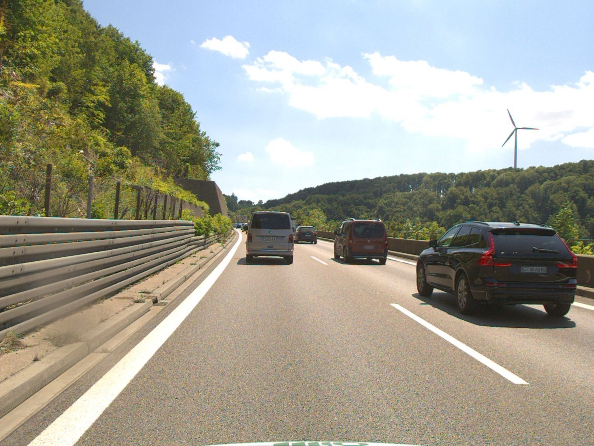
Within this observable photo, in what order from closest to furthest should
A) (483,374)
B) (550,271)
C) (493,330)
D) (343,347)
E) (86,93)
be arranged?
(483,374) → (343,347) → (493,330) → (550,271) → (86,93)

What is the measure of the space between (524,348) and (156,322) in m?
5.29

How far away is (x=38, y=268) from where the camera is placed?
718 centimetres

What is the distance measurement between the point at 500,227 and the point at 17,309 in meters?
7.45

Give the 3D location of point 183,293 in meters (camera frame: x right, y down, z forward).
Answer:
(-2.46, 1.45, 13.00)

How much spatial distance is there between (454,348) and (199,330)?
3.52 m

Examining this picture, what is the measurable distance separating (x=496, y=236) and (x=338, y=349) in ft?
13.4

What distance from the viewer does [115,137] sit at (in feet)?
200

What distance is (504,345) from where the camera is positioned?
7.92 metres

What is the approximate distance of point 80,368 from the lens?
6.20 meters

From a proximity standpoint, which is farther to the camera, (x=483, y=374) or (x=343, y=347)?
(x=343, y=347)

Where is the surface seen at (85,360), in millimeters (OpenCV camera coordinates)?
(-2345, 1448, 6625)

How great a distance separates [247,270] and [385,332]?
11.5 meters

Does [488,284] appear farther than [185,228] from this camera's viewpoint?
No

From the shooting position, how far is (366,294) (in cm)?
1338

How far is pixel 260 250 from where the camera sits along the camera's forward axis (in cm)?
2242

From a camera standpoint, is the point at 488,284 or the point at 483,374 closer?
the point at 483,374

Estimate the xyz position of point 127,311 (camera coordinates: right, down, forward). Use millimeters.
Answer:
(-2690, 1334, 9463)

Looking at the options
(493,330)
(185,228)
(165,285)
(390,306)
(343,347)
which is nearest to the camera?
(343,347)

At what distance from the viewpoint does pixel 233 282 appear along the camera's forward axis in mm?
15592

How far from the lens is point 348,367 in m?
6.55

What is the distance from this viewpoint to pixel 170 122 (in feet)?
253

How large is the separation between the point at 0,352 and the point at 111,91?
5666 centimetres
